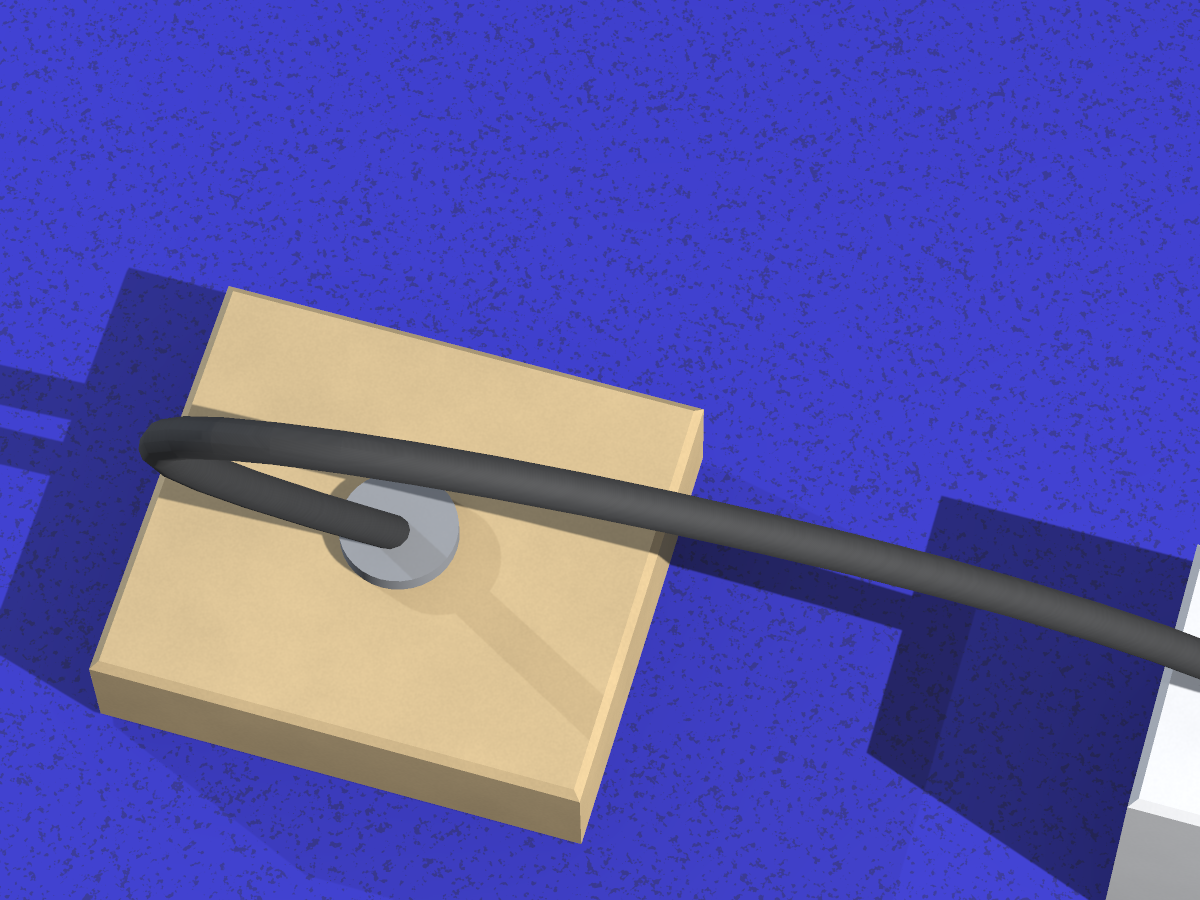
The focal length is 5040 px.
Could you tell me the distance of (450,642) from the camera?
1.21 meters

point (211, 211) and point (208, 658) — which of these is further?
point (211, 211)

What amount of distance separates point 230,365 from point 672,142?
139mm

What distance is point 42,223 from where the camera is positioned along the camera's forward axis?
1.30 metres

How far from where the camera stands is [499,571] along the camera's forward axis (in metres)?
1.22

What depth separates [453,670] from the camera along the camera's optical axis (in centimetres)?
120.9

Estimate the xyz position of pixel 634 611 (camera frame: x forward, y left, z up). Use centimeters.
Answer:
(121.6, -0.8, -3.9)

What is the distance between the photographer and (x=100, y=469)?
126.8cm

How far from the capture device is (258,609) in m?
1.22

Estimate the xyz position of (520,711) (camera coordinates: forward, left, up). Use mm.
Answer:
(1205, 19, -63)

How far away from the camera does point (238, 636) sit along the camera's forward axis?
1.21 meters

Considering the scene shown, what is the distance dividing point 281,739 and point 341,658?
0.03m

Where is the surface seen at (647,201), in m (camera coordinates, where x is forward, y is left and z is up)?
(1.299, -0.012, 0.064)

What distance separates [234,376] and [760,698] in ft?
0.50

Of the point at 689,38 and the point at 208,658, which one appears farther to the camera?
the point at 689,38

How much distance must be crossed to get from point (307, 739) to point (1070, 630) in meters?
0.21

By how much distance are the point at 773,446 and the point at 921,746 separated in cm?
8.9

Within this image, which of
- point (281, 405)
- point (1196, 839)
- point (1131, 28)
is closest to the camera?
point (1196, 839)

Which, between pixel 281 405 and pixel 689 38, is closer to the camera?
pixel 281 405

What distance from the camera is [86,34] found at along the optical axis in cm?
132.2

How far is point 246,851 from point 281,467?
94 millimetres

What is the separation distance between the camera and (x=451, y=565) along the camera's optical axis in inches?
48.08

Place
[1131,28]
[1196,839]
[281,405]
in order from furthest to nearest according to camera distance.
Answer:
[1131,28]
[281,405]
[1196,839]
